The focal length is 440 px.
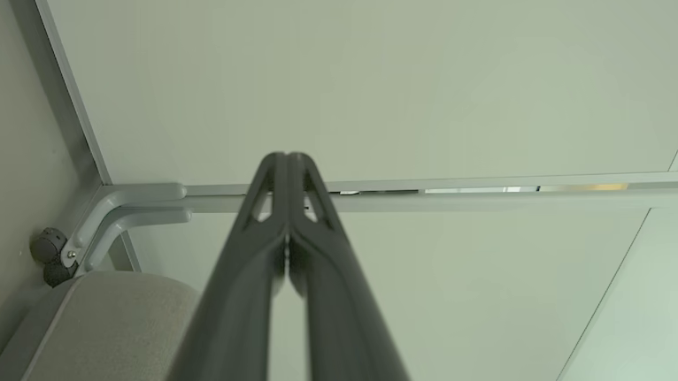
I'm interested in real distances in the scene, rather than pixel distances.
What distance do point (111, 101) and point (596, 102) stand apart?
885 mm

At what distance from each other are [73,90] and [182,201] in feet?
1.049

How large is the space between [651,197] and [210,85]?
0.929 metres

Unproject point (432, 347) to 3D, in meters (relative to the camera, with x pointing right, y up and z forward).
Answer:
(0.254, -0.434, 1.303)

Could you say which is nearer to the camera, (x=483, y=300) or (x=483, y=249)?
(x=483, y=249)

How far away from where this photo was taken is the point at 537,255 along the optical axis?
1.083 metres

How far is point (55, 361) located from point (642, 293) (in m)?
1.297

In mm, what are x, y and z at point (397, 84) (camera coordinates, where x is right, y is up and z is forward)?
(104, 189, 776)

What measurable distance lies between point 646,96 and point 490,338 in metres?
0.745

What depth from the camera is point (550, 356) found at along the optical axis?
1360 millimetres

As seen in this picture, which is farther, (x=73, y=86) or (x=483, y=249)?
(x=483, y=249)

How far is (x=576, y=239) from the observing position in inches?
41.55

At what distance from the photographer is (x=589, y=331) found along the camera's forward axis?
129.2 centimetres

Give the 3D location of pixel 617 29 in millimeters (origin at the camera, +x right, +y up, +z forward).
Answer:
(449, 262, 736)

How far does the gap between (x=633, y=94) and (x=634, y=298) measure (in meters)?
0.621

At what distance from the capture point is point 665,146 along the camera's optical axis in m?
0.900

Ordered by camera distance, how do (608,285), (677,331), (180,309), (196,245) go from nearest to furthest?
(180,309) < (196,245) < (608,285) < (677,331)

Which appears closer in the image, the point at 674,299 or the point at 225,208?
the point at 225,208

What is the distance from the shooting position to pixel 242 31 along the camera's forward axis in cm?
69.1

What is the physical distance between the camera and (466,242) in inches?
41.17

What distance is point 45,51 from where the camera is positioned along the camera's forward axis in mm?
739

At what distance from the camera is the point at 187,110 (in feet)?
2.549

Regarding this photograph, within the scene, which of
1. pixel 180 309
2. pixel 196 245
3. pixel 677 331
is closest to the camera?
pixel 180 309
